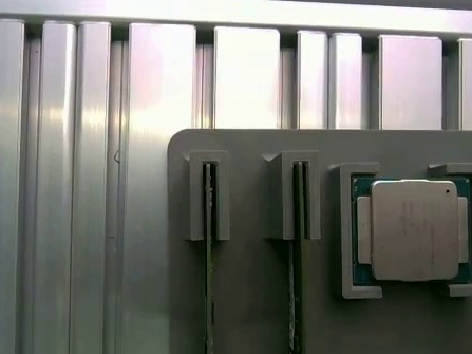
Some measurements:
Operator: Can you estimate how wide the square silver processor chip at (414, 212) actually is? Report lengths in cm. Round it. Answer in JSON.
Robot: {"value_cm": 4}
